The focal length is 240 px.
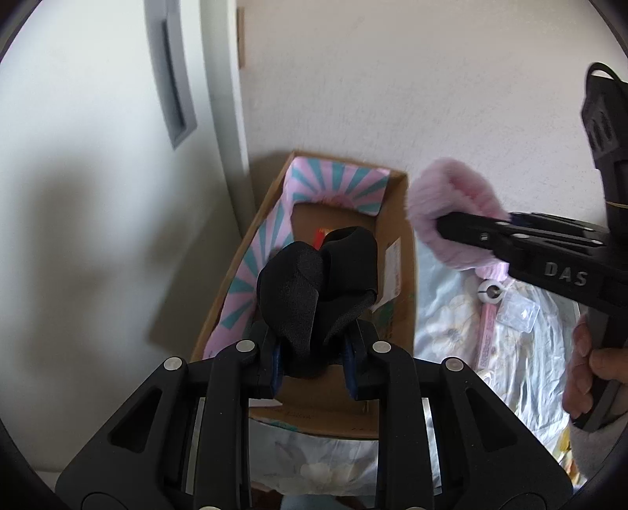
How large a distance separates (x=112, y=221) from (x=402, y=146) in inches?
13.26

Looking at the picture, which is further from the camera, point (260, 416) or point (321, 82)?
point (321, 82)

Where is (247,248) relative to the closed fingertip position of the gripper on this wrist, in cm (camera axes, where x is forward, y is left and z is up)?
(9.1, 6.2, 3.1)

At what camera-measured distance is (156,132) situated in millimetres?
174

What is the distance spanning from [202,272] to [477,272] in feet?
1.357

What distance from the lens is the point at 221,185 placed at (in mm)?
317

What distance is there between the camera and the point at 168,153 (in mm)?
200

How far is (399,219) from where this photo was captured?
289 mm

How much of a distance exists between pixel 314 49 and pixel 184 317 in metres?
0.377

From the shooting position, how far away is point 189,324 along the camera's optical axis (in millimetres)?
290

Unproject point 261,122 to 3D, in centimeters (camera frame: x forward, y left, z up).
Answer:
(30.9, 7.5, 17.3)

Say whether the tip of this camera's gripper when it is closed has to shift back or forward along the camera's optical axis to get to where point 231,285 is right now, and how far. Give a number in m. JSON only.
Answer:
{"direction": "forward", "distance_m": 0.069}

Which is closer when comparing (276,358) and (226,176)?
(276,358)

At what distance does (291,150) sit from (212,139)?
117mm

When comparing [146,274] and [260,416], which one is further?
[146,274]

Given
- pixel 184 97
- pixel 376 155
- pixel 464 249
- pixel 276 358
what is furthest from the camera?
pixel 376 155

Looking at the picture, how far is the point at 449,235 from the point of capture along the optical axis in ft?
0.443

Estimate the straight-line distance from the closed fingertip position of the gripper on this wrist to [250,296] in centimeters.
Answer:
13.0

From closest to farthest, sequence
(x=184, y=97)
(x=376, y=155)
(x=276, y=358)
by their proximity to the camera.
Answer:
(x=276, y=358) < (x=184, y=97) < (x=376, y=155)

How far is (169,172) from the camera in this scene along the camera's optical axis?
0.209m

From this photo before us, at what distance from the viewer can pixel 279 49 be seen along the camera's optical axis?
0.744 ft

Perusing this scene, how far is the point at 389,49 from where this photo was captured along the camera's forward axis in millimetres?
200

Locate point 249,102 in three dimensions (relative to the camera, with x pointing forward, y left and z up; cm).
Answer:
(28.8, 9.0, 19.7)

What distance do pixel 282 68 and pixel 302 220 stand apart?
22.2 cm

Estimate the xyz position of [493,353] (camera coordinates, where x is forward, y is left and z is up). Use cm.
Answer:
(24.3, -25.0, -15.2)

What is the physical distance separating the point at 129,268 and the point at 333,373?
0.238 m

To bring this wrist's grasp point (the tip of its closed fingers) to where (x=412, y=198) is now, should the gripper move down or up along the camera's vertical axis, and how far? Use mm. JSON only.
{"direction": "up", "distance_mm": 64}
